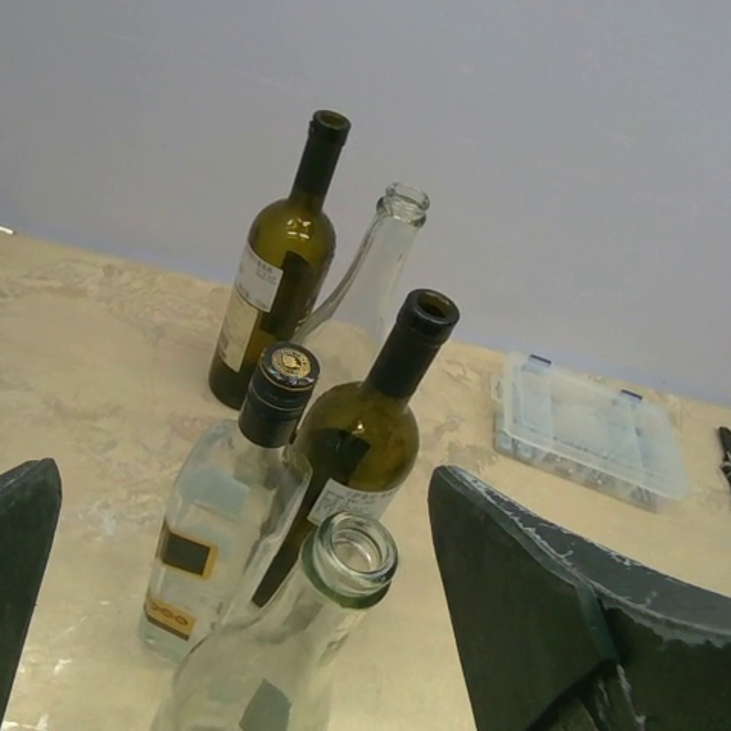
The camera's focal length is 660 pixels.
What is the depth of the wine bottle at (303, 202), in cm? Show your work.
Actual size ≈ 22.2 cm
Edge pixels: (256, 361), (330, 112)
Size in the image = √((330 - 256)² + (361 - 112)²) = 260 px
Depth = focal length × actual size / size in the image = 660 × 22.2 / 260 = 56.4 cm
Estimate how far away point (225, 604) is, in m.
0.397
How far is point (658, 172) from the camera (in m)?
0.685
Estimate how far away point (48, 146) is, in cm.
70.2
